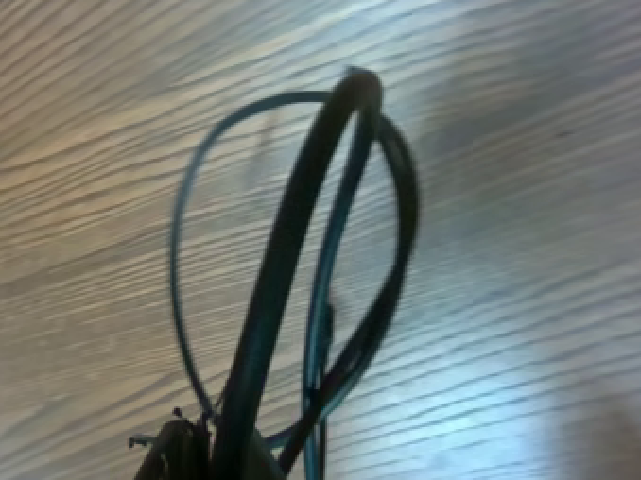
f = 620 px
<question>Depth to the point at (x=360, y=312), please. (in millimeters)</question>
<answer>It's roughly 352mm from the lens.</answer>
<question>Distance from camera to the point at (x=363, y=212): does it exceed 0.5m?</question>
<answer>no</answer>
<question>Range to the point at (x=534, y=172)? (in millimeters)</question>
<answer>That's 316mm.</answer>
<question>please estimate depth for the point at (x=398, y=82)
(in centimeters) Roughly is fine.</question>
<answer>It's 31cm away.</answer>
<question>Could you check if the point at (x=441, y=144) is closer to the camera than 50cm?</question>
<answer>yes</answer>
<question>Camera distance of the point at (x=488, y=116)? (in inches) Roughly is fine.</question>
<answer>12in from the camera.</answer>
